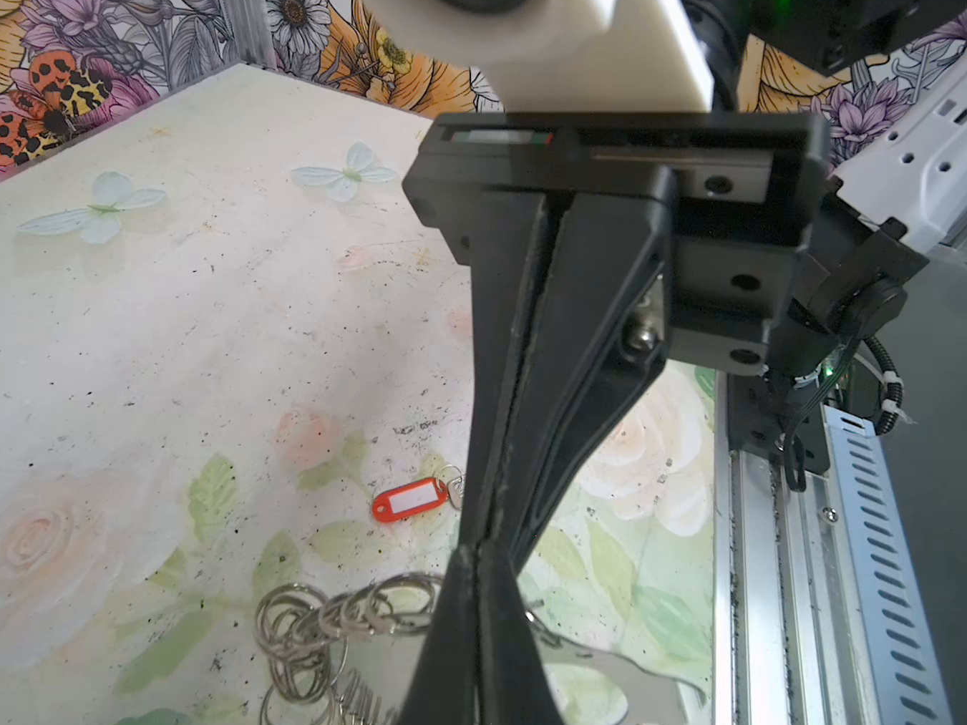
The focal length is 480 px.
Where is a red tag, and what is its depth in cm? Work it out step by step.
Location: (419, 497)
Endpoints: (373, 512), (445, 487)
Size in pixels = √((445 − 373)² + (512 − 487)²) = 76 px
Physical size ≈ 4.8 cm
Depth = focal length × physical size / size in pixels = 480 × 4.8 / 76 = 30.3 cm
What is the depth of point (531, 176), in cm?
11.6
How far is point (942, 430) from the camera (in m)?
0.400
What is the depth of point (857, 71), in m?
0.535
